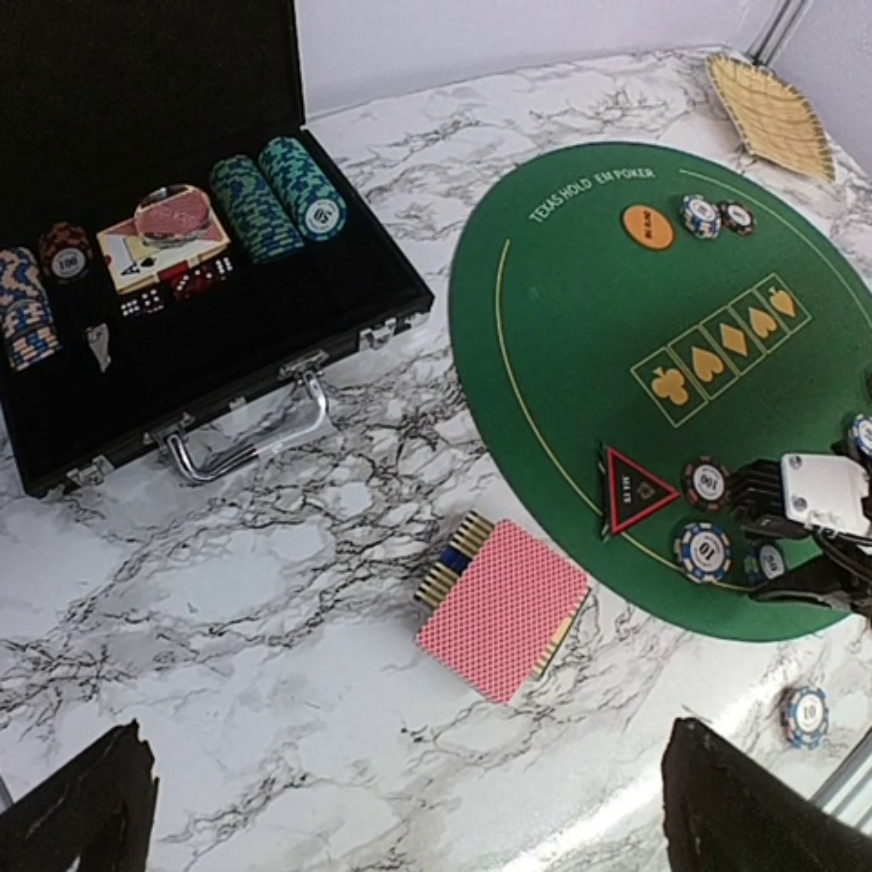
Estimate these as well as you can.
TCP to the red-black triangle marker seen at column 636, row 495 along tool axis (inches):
11.0
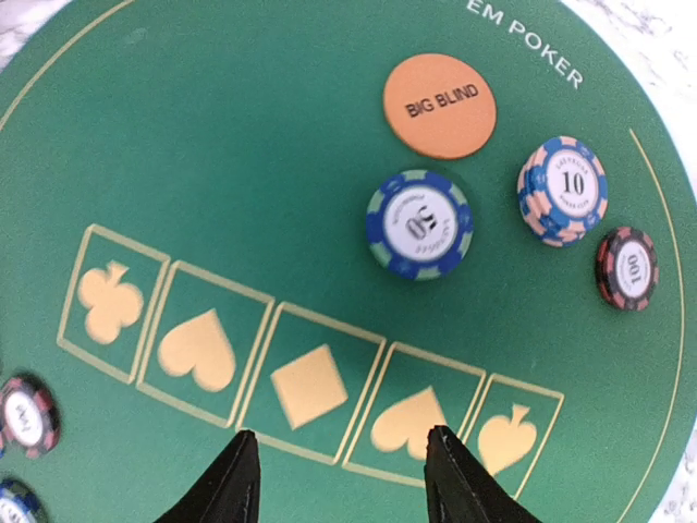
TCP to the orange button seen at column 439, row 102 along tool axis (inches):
3.8
